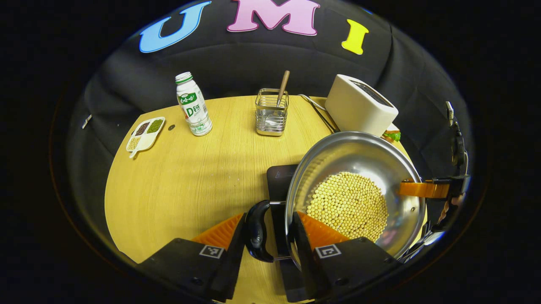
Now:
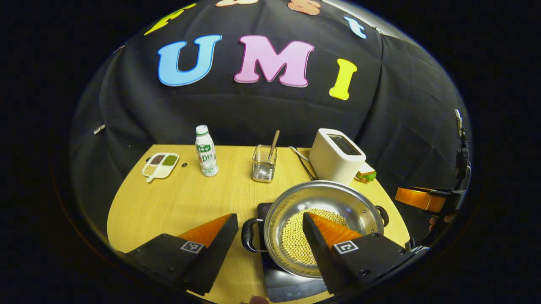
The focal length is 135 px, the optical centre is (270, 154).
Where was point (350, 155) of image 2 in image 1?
[382, 105]
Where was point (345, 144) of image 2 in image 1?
[371, 93]
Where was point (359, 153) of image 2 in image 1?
[389, 104]
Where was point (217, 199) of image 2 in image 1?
[212, 164]
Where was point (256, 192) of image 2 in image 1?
[263, 150]
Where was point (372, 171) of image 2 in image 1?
[396, 130]
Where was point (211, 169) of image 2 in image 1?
[201, 126]
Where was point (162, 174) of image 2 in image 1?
[145, 144]
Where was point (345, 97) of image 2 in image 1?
[360, 52]
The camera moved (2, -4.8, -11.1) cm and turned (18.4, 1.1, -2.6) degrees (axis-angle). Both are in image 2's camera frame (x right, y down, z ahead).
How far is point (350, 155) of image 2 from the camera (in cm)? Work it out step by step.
Same point in image 1: (382, 105)
Lens distortion: too large to triangulate
Depth by eye ≈ 35.9 cm
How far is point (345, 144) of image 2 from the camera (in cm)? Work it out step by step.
Same point in image 1: (371, 93)
Lens distortion: too large to triangulate
Depth by eye ≈ 43.5 cm
